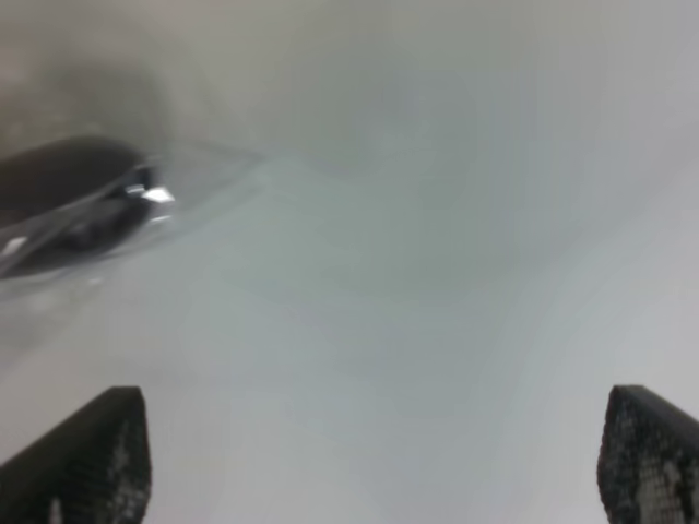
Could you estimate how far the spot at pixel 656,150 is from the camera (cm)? I'd estimate 26cm.
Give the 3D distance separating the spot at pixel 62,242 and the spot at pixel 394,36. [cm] About 15cm apart.
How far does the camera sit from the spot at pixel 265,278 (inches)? It's 11in away.
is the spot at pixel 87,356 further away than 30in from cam No
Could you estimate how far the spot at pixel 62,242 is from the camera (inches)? About 10in.
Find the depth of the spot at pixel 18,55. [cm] Estimated at 27cm.
